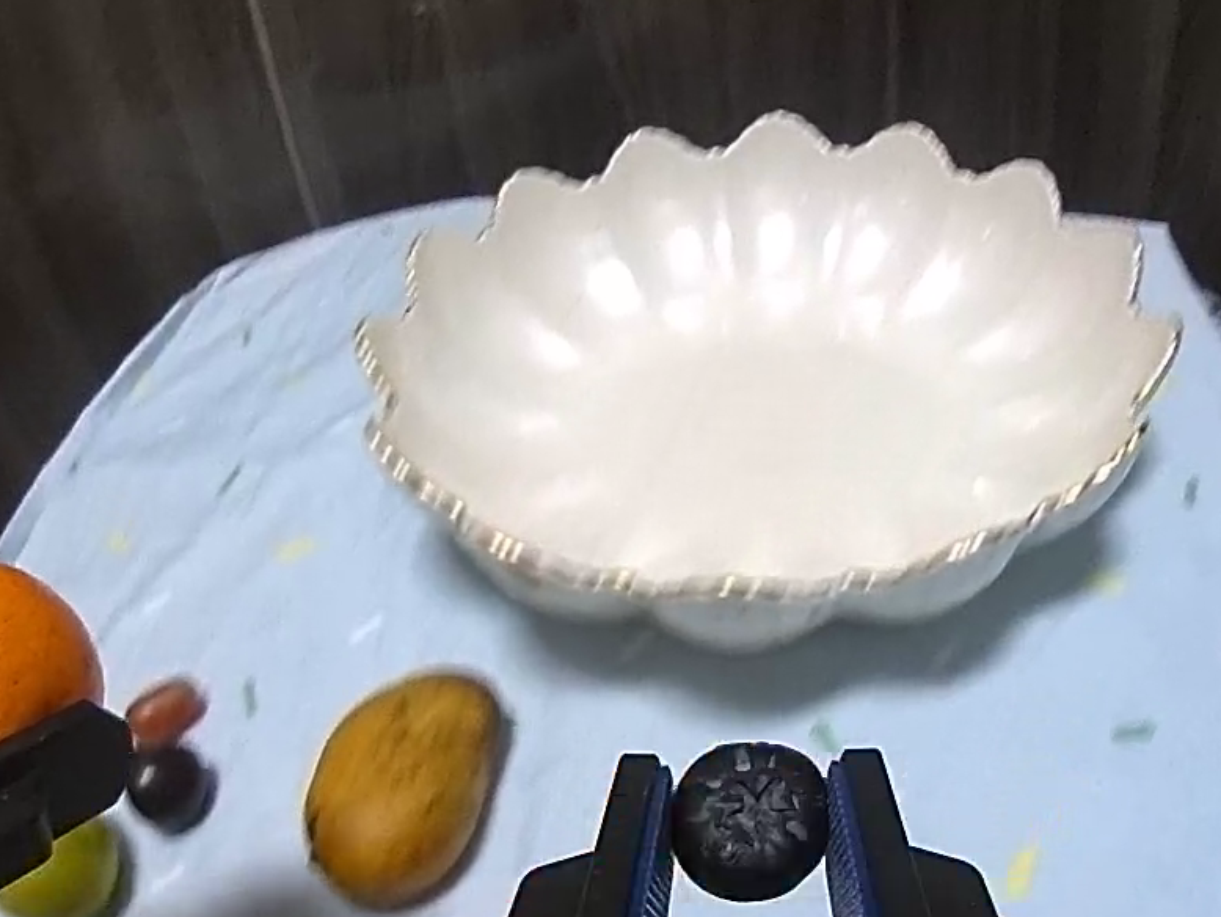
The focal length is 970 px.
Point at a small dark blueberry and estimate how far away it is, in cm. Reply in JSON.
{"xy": [752, 803], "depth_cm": 11.5}
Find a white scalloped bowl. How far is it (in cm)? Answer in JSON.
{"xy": [752, 391], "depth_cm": 38.6}
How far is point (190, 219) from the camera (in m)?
0.528
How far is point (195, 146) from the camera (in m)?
0.499
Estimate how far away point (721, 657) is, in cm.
30.1
